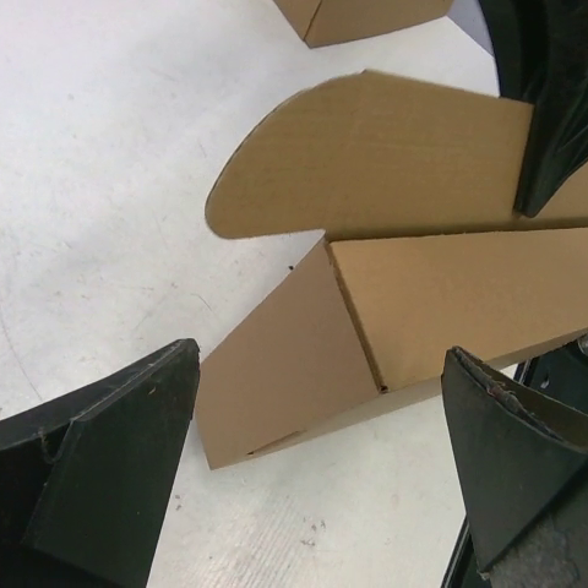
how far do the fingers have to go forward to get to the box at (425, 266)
5.8 cm.
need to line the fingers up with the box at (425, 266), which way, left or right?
Right.
